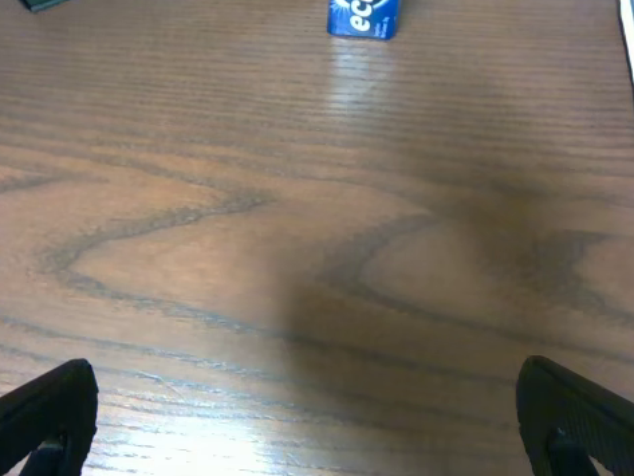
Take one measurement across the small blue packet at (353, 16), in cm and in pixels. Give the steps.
True size ≈ 3.7 cm
Edges: (329, 16), (398, 16)
Size in the image = 398 − 329 = 69 px
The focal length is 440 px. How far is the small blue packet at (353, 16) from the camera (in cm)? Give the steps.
Distance from the camera = focal length × true size / size in the image = 440 × 3.7 / 69 = 23.6 cm
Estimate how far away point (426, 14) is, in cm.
24.9
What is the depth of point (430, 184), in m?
0.213
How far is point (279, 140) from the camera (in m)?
0.227
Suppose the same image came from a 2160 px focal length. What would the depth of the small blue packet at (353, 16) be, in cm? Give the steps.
Distance from the camera = focal length × true size / size in the image = 2160 × 3.7 / 69 = 115.8 cm
